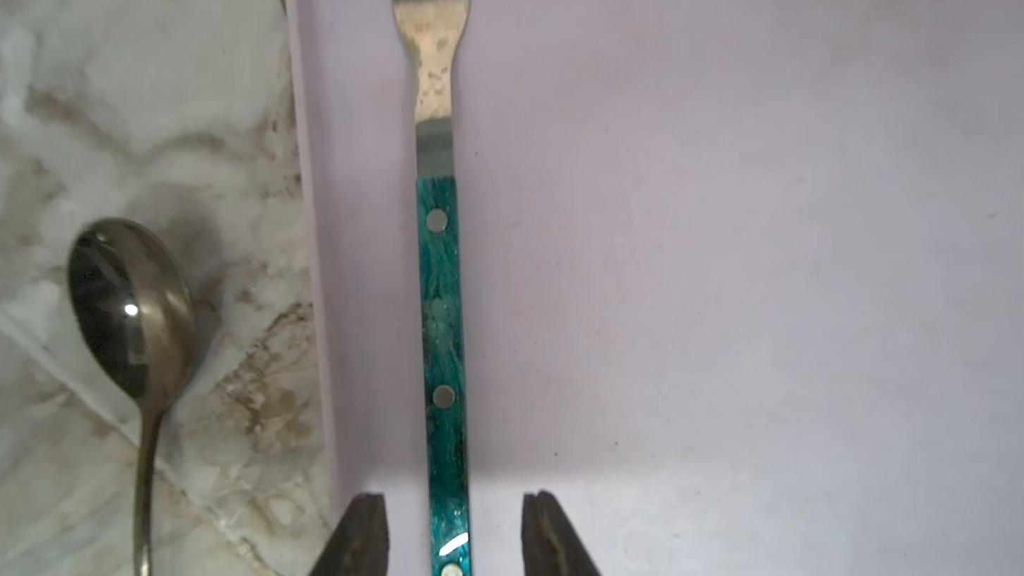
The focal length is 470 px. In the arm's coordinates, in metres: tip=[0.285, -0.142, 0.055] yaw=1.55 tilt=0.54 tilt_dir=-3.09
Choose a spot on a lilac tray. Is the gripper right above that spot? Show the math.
Lilac tray: pixel (801, 94)
Spot straight below the gripper: (467, 447)
Offset right in the image ≈ 0.095 m
Offset up in the image ≈ 0.093 m
Image right, in the arm's axes = (cos(yaw), sin(yaw)) = (cos(1.55), sin(1.55)) = (0.021, 1.000)
Image up, in the arm's axes = (-sin(yaw), cos(yaw)) = (-1.000, 0.021)
Move = offset right · image right + offset up · image up = 0.095 · (0.021, 1.000) + 0.093 · (-1.000, 0.021) = (-0.091, 0.097) m
Target = tip + move = (0.285, -0.142) + (-0.091, 0.097) = (0.194, -0.045) m
Distance to move = √((-0.091)² + 0.097²) = 0.133 m
Lined up (within 0.02 m)? 0.133 ≥ 0.02, so no
